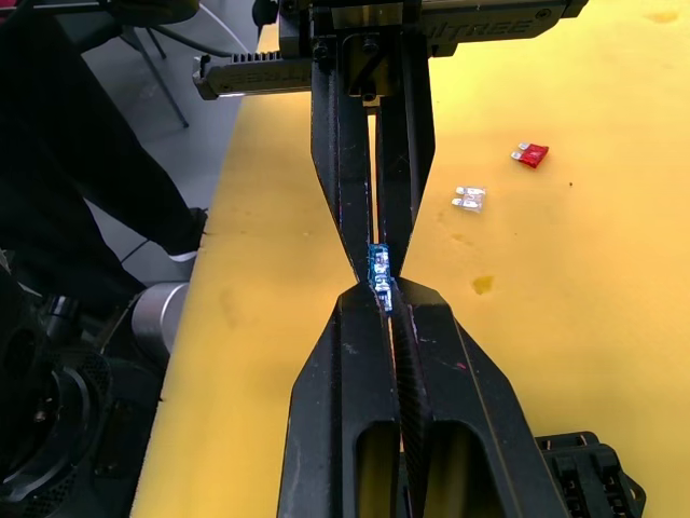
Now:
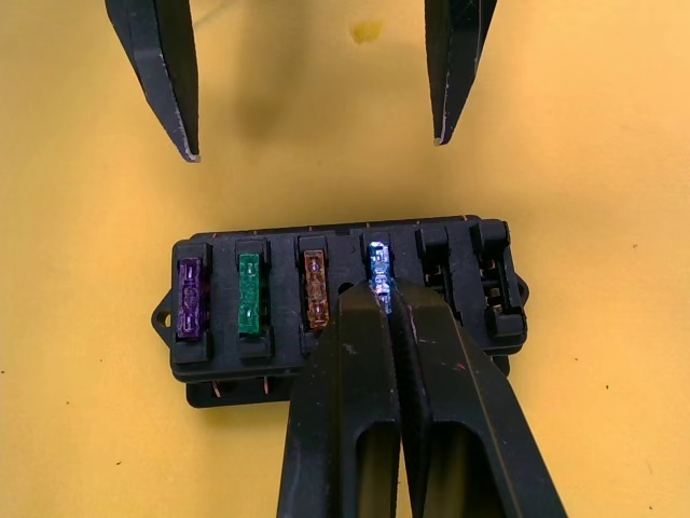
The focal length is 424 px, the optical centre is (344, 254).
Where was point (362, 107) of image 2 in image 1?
[490, 345]
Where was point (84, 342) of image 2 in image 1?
out of view
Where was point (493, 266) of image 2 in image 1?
[612, 482]
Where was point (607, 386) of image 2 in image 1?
out of view
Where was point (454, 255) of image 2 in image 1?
[582, 476]
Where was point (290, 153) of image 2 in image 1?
hidden
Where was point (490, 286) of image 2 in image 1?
[612, 497]
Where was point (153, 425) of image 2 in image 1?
out of view
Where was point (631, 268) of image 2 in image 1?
out of view
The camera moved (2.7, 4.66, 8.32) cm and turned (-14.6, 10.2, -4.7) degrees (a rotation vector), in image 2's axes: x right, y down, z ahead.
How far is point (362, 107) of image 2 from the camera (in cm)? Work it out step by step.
Match in image 1: (490, 345)
Lens distortion: small
With the camera's turn undone = (490, 345) rotated by (14.6, -10.2, 4.7) degrees = (404, 242)
Parallax in y = 242 - 107 = 135 px
Pixels from centre = 242 - 254 = -12 px
Depth = (focal length * move down - pixels from centre * move ahead) / parallax = (424 * 4.66 - (-12) * 8.32) / 135 = (1975.84 - (-99.84)) / 135 = 2075.68 / 135 = 15.4 cm
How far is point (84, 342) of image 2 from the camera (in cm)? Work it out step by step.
Match in image 1: out of view, so can't triangulate
Depth: about 12.4 cm
